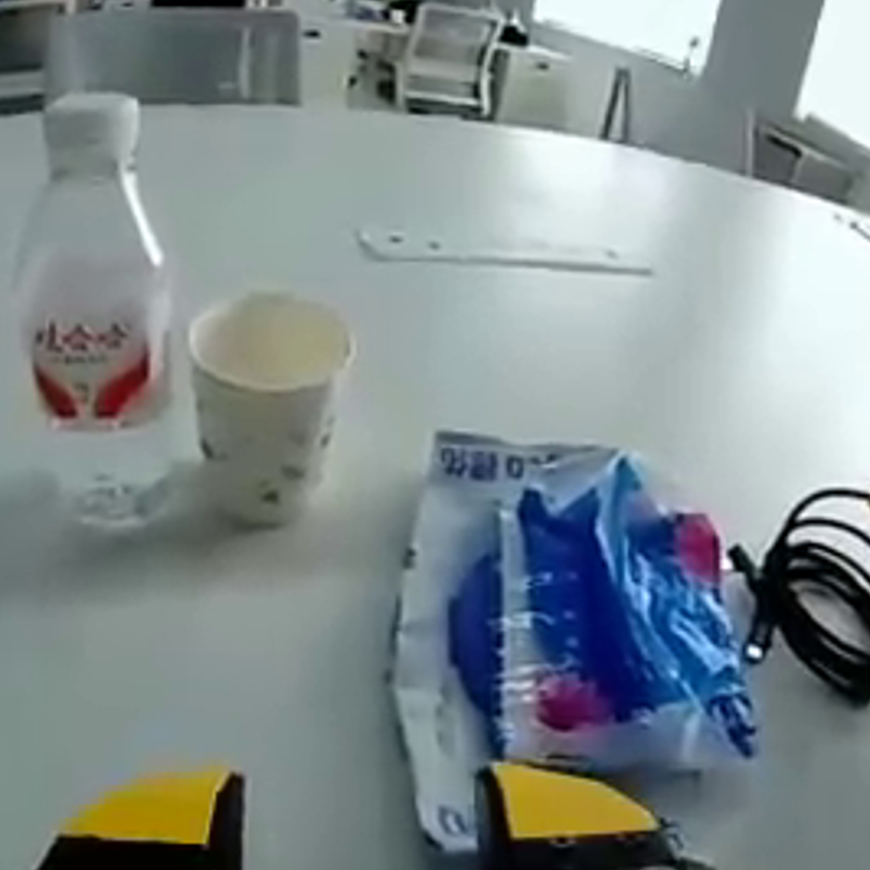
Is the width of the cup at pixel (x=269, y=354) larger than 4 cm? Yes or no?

yes

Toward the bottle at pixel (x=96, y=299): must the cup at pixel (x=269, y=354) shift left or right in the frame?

left

